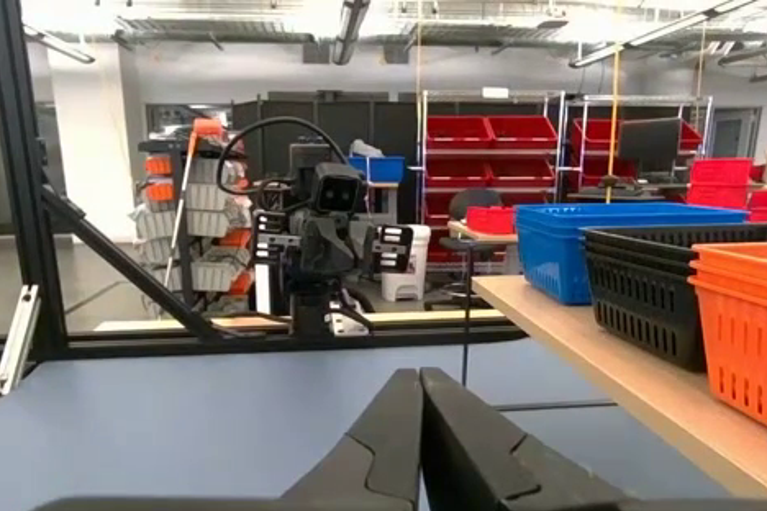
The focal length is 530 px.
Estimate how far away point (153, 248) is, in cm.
261.1
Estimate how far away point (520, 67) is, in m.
4.727
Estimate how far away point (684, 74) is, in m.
4.790
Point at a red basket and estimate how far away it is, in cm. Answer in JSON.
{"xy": [520, 131], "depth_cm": 401.9}
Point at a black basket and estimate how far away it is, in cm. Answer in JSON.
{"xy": [644, 295], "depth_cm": 29.4}
